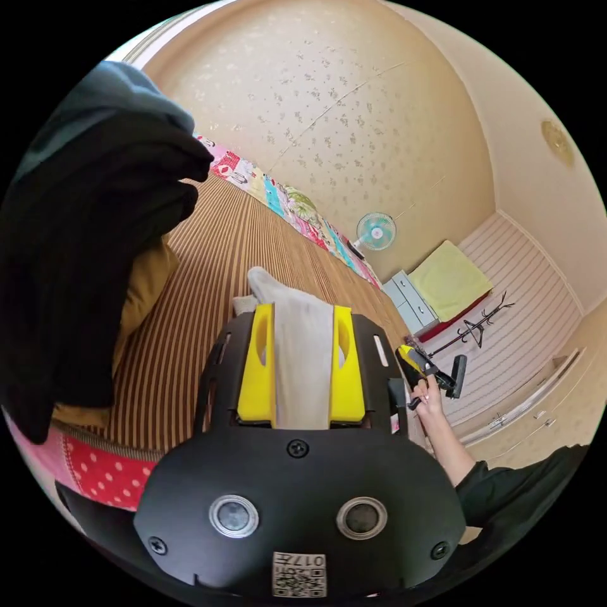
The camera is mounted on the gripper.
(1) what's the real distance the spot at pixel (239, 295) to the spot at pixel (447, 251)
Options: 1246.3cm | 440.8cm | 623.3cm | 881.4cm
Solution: 440.8cm
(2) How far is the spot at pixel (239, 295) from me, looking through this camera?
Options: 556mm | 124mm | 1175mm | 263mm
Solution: 556mm
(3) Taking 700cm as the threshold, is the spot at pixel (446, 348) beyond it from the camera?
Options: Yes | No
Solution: No
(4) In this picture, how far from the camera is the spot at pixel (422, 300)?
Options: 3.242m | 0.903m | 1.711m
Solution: 3.242m
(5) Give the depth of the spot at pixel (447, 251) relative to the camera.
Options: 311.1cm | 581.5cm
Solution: 311.1cm
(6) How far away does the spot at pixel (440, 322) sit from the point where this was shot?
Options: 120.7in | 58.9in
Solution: 120.7in
